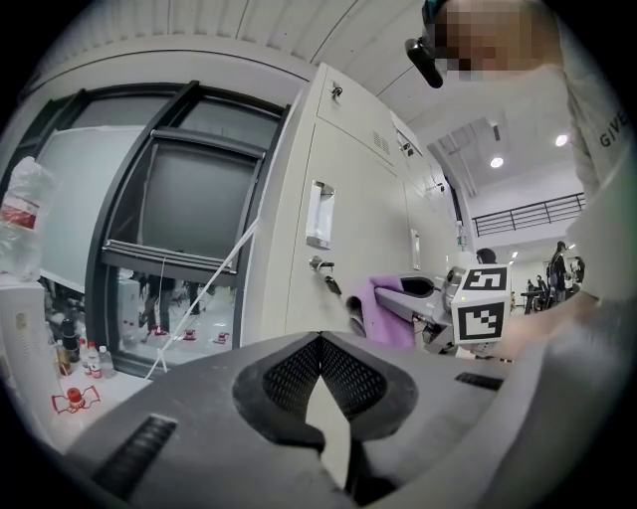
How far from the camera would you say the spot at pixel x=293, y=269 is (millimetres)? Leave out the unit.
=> 193
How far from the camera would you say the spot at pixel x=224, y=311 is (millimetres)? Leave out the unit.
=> 1152
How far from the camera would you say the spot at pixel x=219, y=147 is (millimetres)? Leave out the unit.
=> 775
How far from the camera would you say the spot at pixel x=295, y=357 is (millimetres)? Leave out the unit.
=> 76
